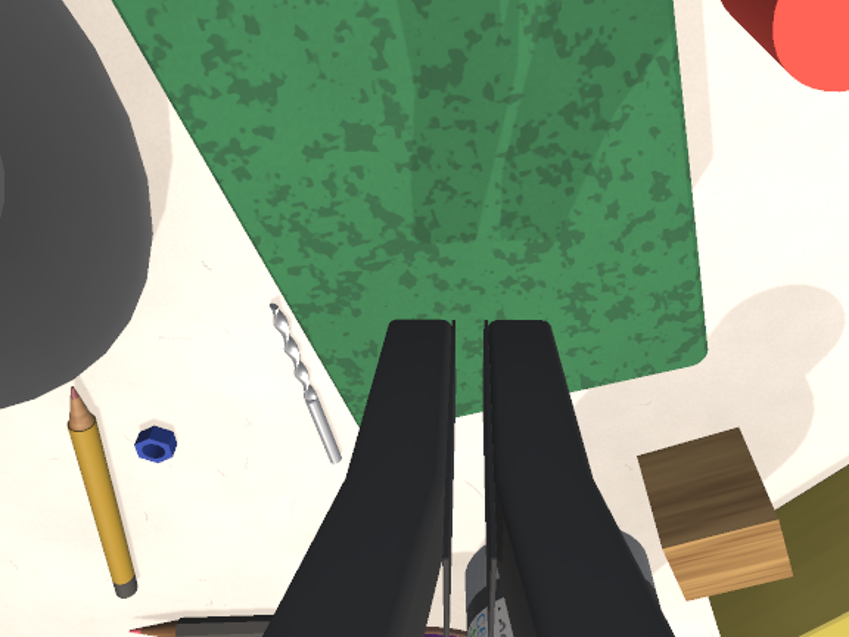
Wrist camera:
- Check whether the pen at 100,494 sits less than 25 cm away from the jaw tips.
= yes
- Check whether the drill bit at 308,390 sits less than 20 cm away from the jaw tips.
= yes
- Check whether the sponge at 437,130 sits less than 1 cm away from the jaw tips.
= no
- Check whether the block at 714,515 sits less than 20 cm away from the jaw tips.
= yes
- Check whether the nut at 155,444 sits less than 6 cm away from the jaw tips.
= no
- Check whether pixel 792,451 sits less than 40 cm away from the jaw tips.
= yes
